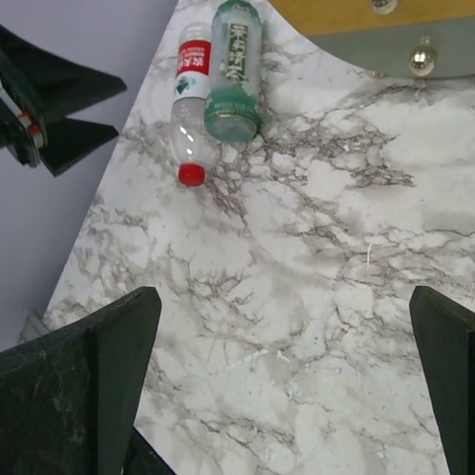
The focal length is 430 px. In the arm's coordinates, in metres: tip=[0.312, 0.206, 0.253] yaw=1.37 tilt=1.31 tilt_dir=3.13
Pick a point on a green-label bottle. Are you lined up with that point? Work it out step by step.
Green-label bottle: pixel (233, 113)
Where the gripper would land if it went straight down: (466, 354)
Error right in the picture ≈ -0.202 m
Error up in the picture ≈ 0.276 m
Picture right, in the arm's axes = (cos(yaw), sin(yaw)) = (cos(1.37), sin(1.37)) = (0.199, 0.980)
Picture up, in the arm's axes = (-sin(yaw), cos(yaw)) = (-0.980, 0.199)
Move = error right * picture right + error up * picture up = -0.202 * (0.199, 0.980) + 0.276 * (-0.980, 0.199) = (-0.311, -0.143) m
Goal = tip + move = (0.312, 0.206) + (-0.311, -0.143) = (0.001, 0.063) m
Length of the move = sqrt((-0.311)^2 + (-0.143)^2) = 0.342 m
Lined up (within 0.02 m)? 0.342 >= 0.02, so no
